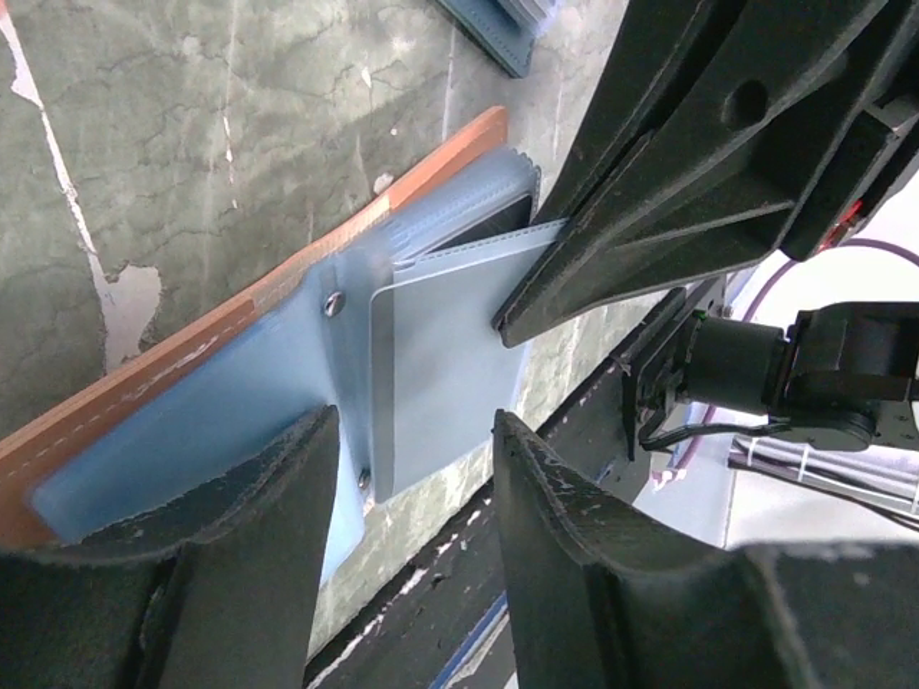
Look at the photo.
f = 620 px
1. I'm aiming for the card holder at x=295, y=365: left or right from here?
Left
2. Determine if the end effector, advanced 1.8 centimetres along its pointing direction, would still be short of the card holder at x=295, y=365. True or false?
False
